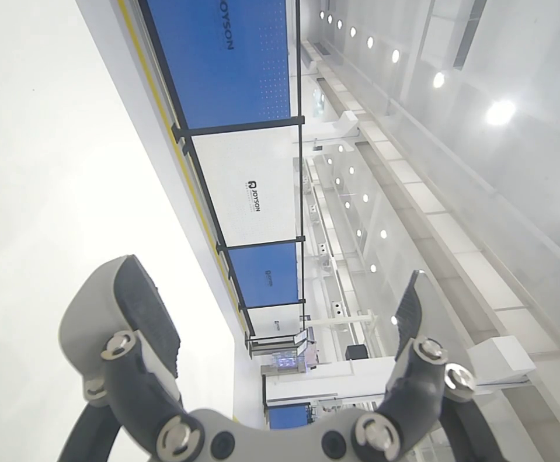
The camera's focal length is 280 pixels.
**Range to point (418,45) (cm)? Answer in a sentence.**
I'd say 424 cm.

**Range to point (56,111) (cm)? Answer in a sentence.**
I'd say 28 cm.

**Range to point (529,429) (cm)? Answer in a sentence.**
I'd say 291 cm.

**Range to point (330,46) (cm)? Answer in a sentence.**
I'd say 718 cm.

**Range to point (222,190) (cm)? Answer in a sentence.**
I'd say 259 cm.

